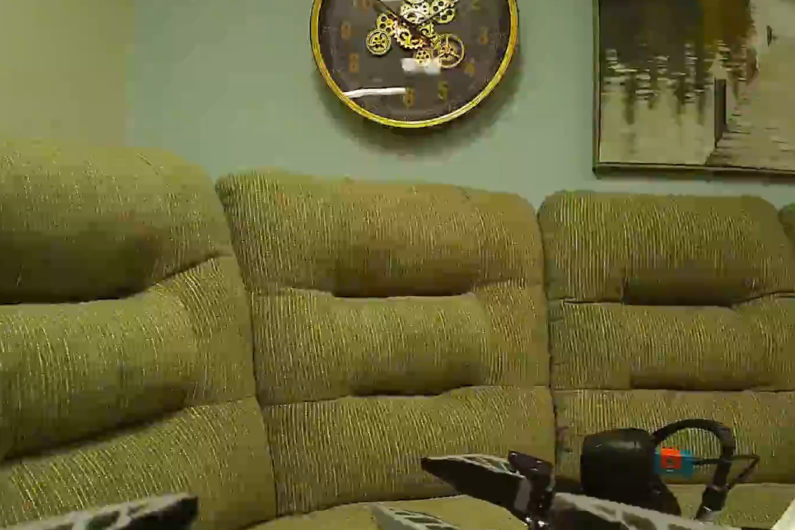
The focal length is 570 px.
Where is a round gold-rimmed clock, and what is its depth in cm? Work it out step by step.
Pixel: (416, 9)
Opposite edges: (310, 26), (518, 26)
Apparent size = 518 - 310 = 208 px
Real size ≈ 60.1 cm
Depth = focal length × real size / apparent size = 570 × 60.1 / 208 = 164.7 cm
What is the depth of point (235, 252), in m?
1.079
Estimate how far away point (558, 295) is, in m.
1.300
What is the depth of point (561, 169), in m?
1.644
